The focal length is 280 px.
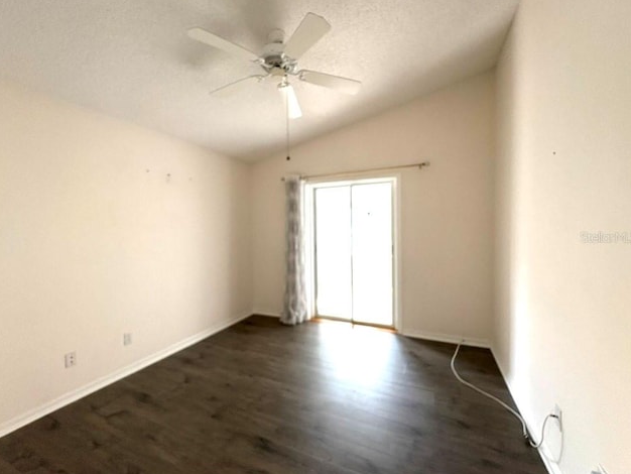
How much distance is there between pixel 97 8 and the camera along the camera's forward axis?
1.51 meters

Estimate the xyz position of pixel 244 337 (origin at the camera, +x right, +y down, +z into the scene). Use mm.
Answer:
(-918, 1296, 3568)

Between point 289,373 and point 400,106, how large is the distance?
3316 mm

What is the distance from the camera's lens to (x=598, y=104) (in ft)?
3.65

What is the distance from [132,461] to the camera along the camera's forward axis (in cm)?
167

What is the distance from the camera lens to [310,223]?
4196 millimetres

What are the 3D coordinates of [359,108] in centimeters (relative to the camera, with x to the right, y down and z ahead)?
(52, -152, 325)

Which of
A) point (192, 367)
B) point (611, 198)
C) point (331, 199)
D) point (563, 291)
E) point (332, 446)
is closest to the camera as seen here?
point (611, 198)

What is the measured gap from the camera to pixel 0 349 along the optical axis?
6.30ft

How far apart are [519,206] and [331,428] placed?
215 cm

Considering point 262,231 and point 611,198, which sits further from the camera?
point 262,231

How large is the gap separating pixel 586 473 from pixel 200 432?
2128mm

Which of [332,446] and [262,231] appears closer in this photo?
[332,446]

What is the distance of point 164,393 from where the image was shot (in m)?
2.37

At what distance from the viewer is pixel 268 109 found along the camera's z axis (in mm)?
2871

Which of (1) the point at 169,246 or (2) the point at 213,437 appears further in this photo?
(1) the point at 169,246

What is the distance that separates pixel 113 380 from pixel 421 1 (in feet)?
12.9

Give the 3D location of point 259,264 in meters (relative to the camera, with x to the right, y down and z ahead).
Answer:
(-0.90, 0.45, 4.44)

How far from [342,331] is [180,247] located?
2309mm

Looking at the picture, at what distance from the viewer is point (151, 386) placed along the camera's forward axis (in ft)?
8.13

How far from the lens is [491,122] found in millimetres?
3001

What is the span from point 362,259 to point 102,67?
332 centimetres

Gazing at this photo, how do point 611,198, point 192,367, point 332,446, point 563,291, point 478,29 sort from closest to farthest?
point 611,198
point 563,291
point 332,446
point 478,29
point 192,367
